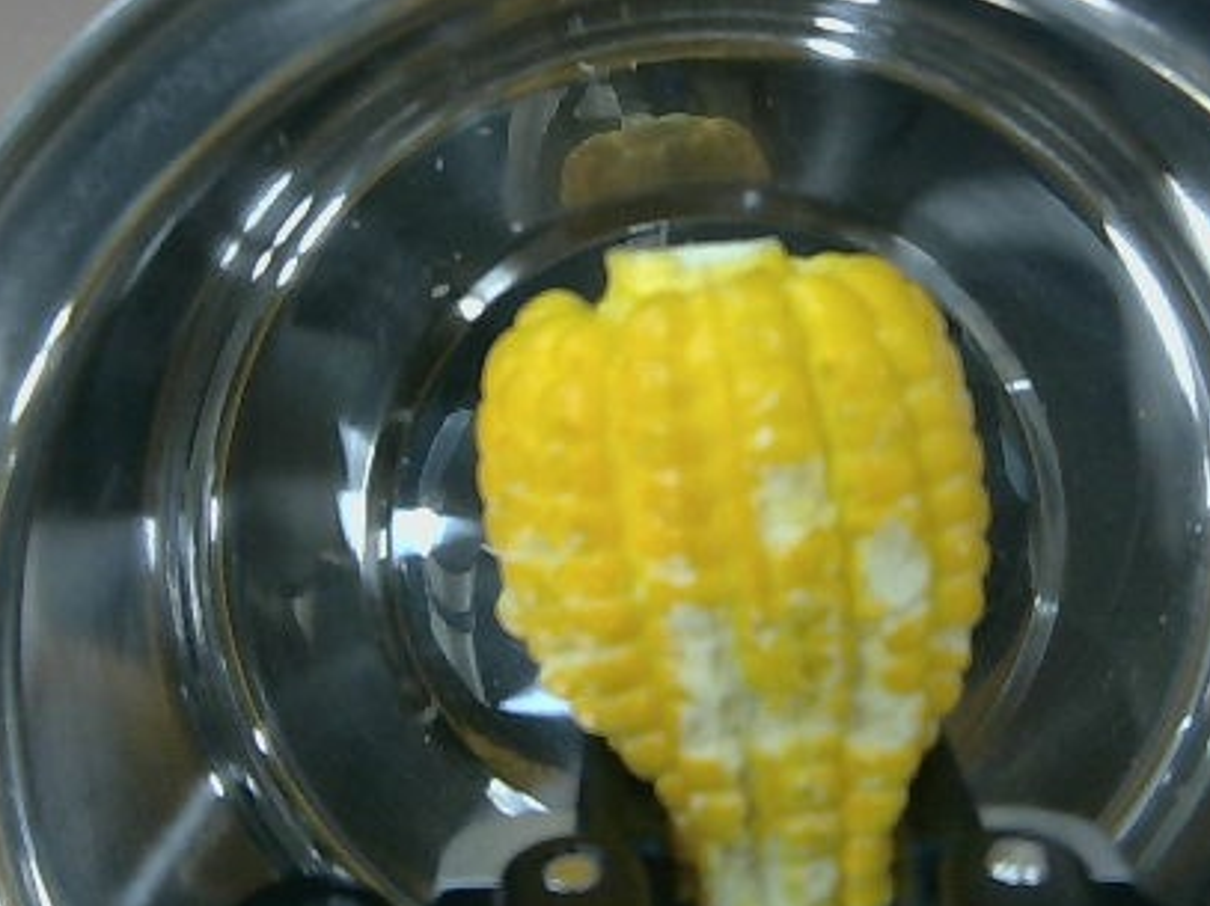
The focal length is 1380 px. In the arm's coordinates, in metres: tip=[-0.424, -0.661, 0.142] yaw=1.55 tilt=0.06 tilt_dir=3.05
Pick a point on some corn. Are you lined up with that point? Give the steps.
Corn: pixel (732, 450)
Where the gripper would land: (751, 754)
Error right in the image ≈ -0.003 m
Error up in the image ≈ 0.039 m
Image right, in the arm's axes = (cos(yaw), sin(yaw)) = (cos(1.55), sin(1.55)) = (0.021, 1.000)
Image up, in the arm's axes = (-sin(yaw), cos(yaw)) = (-1.000, 0.021)
Move = error right * image right + error up * image up = -0.003 * (0.021, 1.000) + 0.039 * (-1.000, 0.021) = (-0.039, -0.002) m
New position = tip + move = (-0.424, -0.661) + (-0.039, -0.002) = (-0.463, -0.663) m
Distance to move = sqrt((-0.039)^2 + (-0.002)^2) = 0.039 m
Lined up (within 0.02 m)? 0.039 >= 0.02, so no
